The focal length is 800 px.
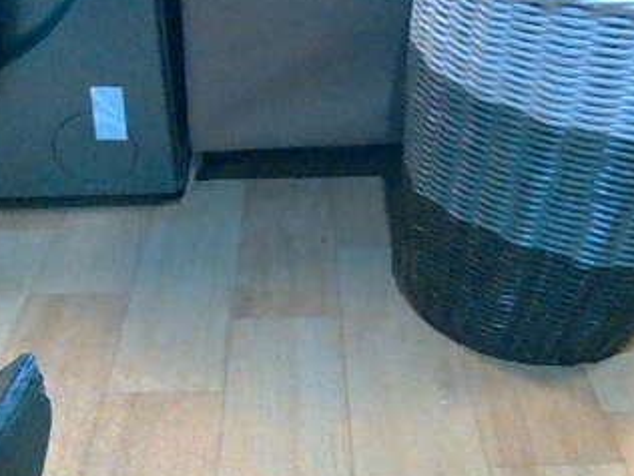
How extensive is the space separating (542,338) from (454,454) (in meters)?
0.164

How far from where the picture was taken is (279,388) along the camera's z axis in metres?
0.861

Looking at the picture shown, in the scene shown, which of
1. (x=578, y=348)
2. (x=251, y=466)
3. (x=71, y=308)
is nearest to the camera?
(x=251, y=466)

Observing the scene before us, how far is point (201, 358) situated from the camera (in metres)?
0.899

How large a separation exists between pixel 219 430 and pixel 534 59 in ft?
1.535

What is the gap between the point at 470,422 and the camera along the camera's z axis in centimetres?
82.4

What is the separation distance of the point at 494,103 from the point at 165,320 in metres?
0.462

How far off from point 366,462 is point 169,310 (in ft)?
1.038

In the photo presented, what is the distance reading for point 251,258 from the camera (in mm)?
1050

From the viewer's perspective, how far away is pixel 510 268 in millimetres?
829

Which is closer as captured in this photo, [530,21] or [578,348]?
[530,21]

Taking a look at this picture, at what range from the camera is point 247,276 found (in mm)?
1018

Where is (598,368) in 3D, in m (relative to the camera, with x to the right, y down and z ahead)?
(0.304, 0.140, 0.881)

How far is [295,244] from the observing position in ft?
3.527

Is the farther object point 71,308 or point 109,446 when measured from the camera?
point 71,308

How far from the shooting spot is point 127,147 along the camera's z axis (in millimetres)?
1084

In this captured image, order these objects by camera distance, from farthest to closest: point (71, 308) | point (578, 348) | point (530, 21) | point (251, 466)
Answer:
point (71, 308) > point (578, 348) > point (251, 466) > point (530, 21)

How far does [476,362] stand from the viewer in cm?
89.0

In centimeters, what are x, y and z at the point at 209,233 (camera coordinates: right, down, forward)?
(-14.7, -0.6, 109.3)

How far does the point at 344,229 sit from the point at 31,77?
0.461 metres

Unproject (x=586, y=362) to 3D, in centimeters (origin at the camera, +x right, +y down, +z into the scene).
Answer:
(29.2, 13.4, 88.6)

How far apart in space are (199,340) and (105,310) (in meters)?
0.131

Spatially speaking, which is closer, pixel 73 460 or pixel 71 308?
pixel 73 460
